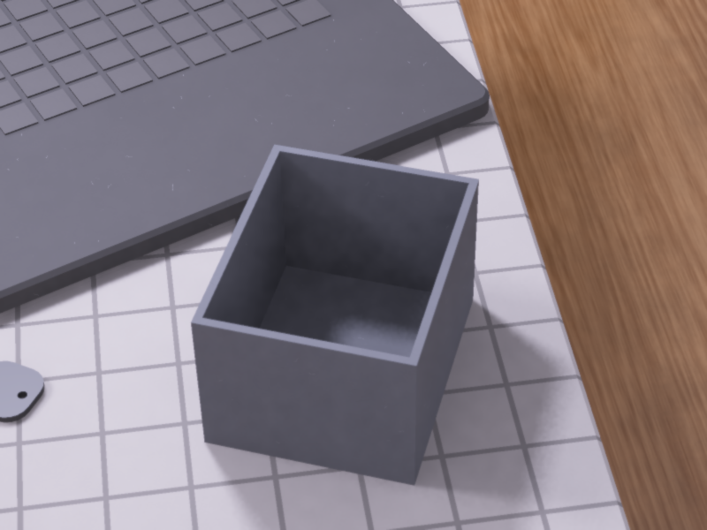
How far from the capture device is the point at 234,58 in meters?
0.815

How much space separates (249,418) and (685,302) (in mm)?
1028

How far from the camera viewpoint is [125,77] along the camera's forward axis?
80.5 centimetres

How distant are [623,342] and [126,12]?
0.842 meters

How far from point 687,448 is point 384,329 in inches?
33.27

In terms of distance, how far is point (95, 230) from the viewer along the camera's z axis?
733 millimetres

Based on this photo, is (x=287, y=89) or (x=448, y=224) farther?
(x=287, y=89)

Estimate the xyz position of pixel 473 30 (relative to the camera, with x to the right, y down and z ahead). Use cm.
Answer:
(13.1, -25.7, 191.8)

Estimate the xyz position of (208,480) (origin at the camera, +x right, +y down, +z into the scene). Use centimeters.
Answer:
(-5.4, 8.1, 65.2)

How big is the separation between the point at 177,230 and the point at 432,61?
15.6 cm

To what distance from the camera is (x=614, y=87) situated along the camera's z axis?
72.59 inches

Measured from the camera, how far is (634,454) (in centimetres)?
148.7

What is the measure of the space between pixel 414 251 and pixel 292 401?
100 mm

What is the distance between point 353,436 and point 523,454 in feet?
0.222

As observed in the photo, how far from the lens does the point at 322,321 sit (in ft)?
2.317

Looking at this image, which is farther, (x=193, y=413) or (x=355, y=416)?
(x=193, y=413)

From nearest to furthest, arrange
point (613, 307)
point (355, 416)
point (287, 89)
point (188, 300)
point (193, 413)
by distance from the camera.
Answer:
point (355, 416) → point (193, 413) → point (188, 300) → point (287, 89) → point (613, 307)

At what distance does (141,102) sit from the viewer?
79.4 centimetres

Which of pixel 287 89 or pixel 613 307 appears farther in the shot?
pixel 613 307

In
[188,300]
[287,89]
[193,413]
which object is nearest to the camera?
[193,413]

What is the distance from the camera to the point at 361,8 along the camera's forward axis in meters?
0.842

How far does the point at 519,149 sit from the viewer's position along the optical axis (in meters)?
1.773

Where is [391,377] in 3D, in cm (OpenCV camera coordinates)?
(1.3, 3.9, 61.1)
